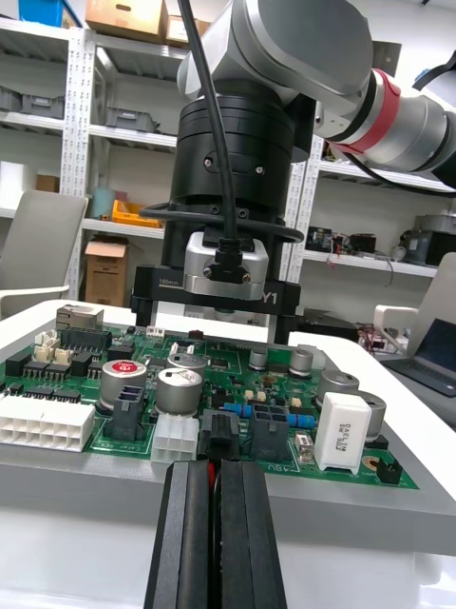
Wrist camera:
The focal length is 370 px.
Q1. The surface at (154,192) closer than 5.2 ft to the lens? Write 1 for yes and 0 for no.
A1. 0

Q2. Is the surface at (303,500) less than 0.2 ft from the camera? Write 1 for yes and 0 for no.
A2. 0

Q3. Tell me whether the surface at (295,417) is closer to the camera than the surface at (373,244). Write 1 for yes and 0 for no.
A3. 1

